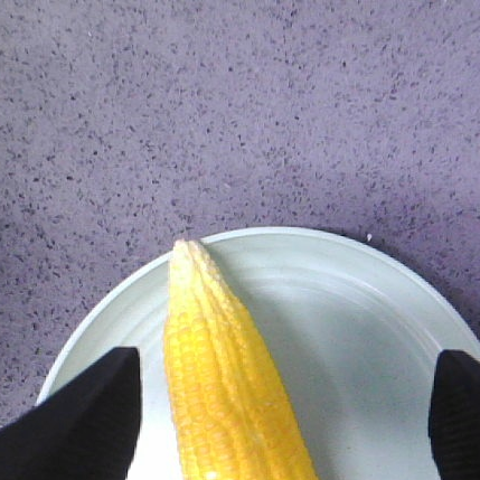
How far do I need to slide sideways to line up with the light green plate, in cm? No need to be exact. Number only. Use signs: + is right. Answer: +3
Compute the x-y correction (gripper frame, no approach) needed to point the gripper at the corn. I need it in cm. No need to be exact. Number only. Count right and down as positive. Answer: (-1, +7)
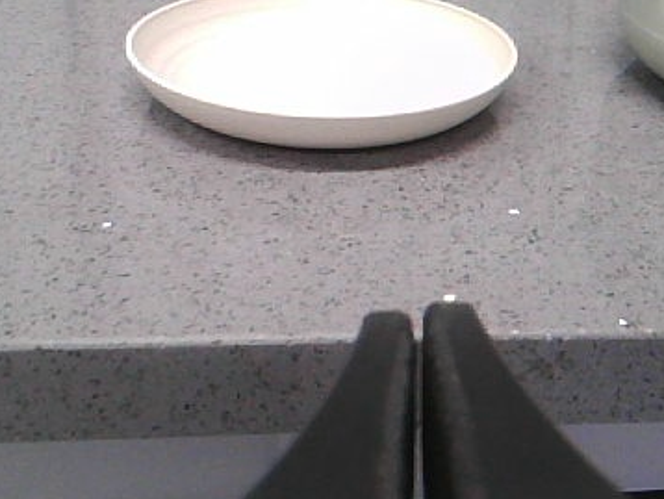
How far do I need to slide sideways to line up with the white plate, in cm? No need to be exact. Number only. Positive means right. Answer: -5
